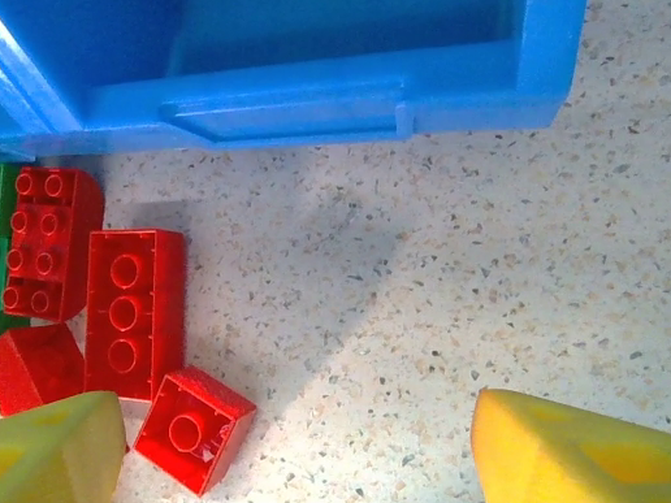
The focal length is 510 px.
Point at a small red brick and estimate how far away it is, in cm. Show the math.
Location: (194, 428)
Edges: (166, 472), (220, 383)
Apparent size = √((220 - 166)² + (472 - 383)²) = 104 px
Actual size ≈ 3.5 cm
Distance = focal length × actual size / apparent size = 510 × 3.5 / 104 = 17.2 cm
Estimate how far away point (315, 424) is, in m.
0.19
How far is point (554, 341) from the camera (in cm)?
16.4
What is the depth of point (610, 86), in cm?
16.5
